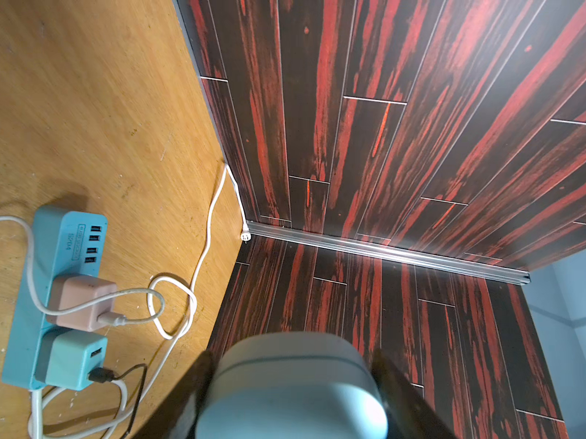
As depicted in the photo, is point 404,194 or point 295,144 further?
point 404,194

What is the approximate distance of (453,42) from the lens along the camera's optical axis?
34.5 cm

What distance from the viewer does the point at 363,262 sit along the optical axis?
0.884 metres

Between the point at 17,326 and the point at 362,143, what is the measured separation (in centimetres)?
55.1

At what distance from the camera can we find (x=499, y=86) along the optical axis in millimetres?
381

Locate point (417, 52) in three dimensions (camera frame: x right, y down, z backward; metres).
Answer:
(0.180, -0.226, -0.363)

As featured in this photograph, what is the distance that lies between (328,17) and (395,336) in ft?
2.543

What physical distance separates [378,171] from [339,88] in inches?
8.38

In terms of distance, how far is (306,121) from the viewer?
49.9 cm

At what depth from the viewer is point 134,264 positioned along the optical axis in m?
0.361

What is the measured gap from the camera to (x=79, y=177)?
26.1cm

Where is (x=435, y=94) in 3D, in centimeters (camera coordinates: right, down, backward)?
(23.1, -19.0, -40.9)

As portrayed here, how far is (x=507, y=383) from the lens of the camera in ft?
2.334

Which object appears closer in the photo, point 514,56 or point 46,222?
point 46,222

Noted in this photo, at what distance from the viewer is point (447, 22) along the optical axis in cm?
32.8

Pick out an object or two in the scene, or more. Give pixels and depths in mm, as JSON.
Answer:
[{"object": "close case", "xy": [291, 383], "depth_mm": 68}]

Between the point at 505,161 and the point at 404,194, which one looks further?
the point at 404,194

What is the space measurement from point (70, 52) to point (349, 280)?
81.3 cm
